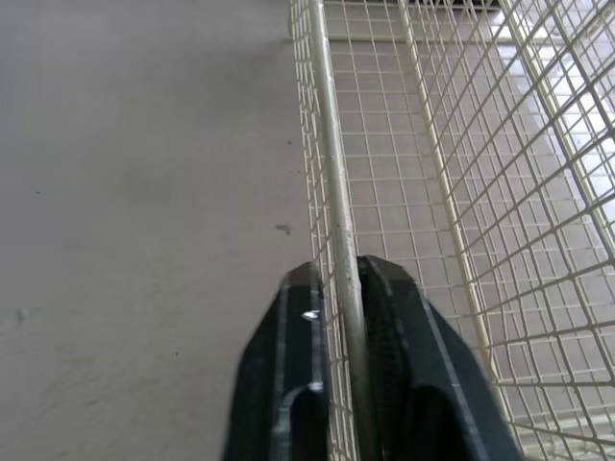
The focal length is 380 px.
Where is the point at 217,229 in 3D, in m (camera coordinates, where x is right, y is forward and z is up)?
(-0.046, 0.194, 0.002)

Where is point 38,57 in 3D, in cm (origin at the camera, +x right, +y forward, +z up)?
(-16.4, 22.7, 10.7)

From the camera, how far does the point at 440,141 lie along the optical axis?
0.205 m

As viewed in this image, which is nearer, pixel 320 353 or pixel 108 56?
pixel 320 353

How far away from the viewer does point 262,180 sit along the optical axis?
0.676ft

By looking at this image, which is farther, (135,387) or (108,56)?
(108,56)

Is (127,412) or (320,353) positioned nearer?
(320,353)

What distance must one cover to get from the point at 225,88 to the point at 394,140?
0.106 m

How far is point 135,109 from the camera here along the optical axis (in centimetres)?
21.7

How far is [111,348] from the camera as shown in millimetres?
170

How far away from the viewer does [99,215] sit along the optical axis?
193 mm

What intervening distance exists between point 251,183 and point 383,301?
14.5cm

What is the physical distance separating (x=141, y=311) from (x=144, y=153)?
88 millimetres

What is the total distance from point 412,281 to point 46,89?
24.3 centimetres

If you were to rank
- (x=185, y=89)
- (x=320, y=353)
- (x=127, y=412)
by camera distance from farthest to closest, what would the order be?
1. (x=185, y=89)
2. (x=127, y=412)
3. (x=320, y=353)

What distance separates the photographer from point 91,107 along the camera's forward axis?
216 mm

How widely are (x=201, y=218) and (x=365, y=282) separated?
0.436 feet

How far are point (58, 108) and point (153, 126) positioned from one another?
56 millimetres

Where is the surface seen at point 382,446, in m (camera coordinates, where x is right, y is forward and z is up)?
(0.014, 0.067, -0.038)

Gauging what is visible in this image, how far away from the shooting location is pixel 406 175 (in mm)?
211

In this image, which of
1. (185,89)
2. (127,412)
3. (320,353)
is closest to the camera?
(320,353)

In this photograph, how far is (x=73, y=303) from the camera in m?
0.176

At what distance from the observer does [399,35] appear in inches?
9.79
